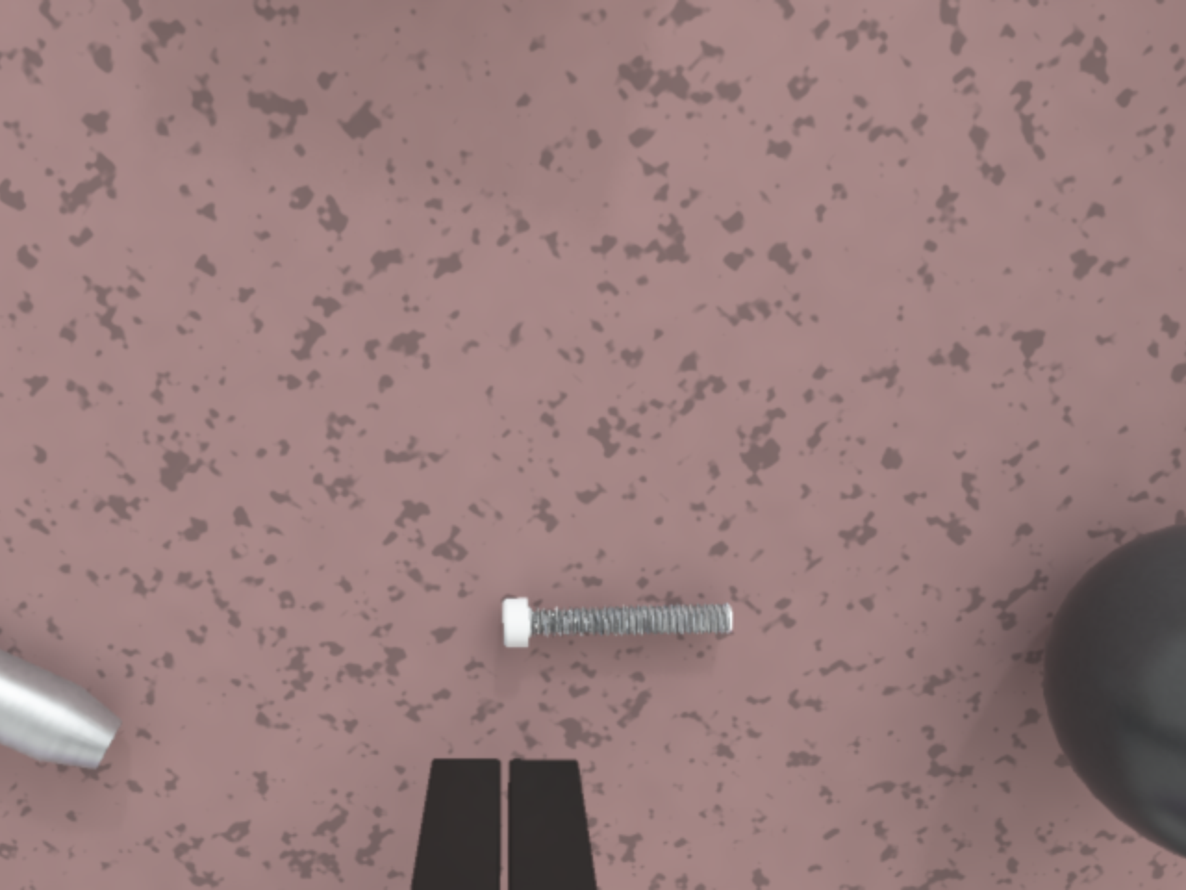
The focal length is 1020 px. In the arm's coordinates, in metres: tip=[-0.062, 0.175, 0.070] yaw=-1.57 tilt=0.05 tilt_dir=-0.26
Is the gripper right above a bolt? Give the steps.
Bolt: pixel (612, 620)
Where the gripper would land: (503, 732)
Offset right in the image ≈ 0.014 m
Offset up in the image ≈ 0.020 m
Image right, in the arm's axes = (cos(yaw), sin(yaw)) = (cos(-1.57), sin(-1.57)) = (0.001, -1.000)
Image up, in the arm's axes = (-sin(yaw), cos(yaw)) = (1.000, 0.001)
Move = offset right × image right + offset up × image up = 0.014 × (0.001, -1.000) + 0.020 × (1.000, 0.001) = (0.020, -0.014) m
Target = tip + move = (-0.062, 0.175) + (0.020, -0.014) = (-0.042, 0.161) m
Length of the move = √(0.020² + (-0.014)²) = 0.024 m
Lined up (within 0.02 m)? 0.024 ≥ 0.02, so no
